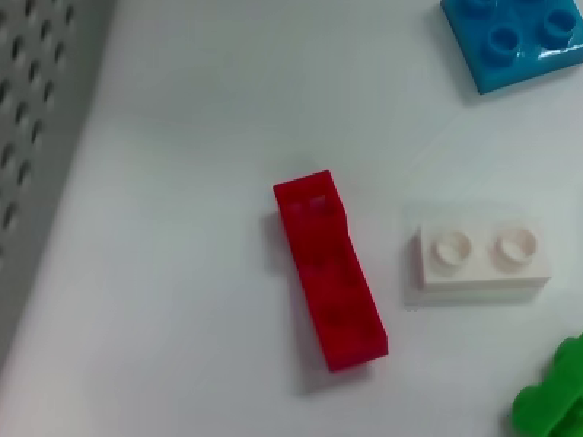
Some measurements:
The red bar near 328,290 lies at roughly 220 mm from the camera.
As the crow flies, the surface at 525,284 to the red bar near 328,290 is 49 mm.
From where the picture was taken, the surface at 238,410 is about 219 mm away.
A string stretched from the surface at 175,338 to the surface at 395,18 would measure 109 mm.
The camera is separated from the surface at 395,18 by 251 mm.
